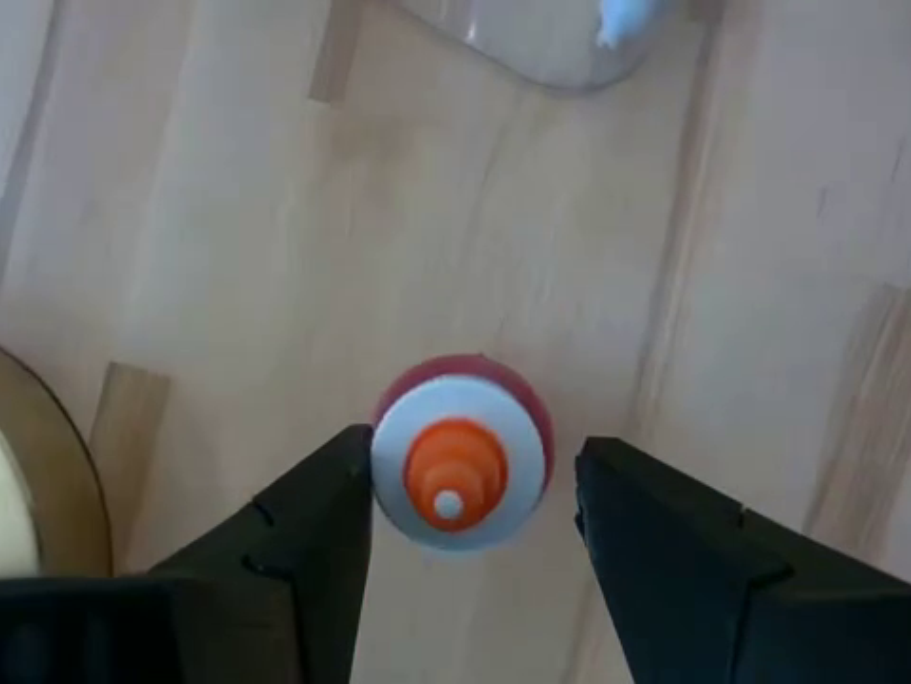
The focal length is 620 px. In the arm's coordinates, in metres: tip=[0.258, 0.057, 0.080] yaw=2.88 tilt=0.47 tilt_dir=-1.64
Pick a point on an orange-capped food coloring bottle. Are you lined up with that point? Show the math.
Orange-capped food coloring bottle: pixel (460, 474)
Spot straight below the gripper: (483, 455)
Error right in the picture: about -0.004 m
Error up in the picture: about -0.002 m
Picture right, in the arm's axes = (cos(yaw), sin(yaw)) = (cos(2.88), sin(2.88)) = (-0.966, 0.259)
Picture up, in the arm's axes = (-sin(yaw), cos(yaw)) = (-0.259, -0.966)
Move = error right * picture right + error up * picture up = -0.004 * (-0.966, 0.259) + (-0.002) * (-0.259, -0.966) = (0.004, 0.001) m
Goal = tip + move = (0.258, 0.057) + (0.004, 0.001) = (0.262, 0.058) m
Distance to move = sqrt(0.004^2 + 0.001^2) = 0.004 m
Lined up (within 0.02 m)? 0.004 < 0.02, so yes
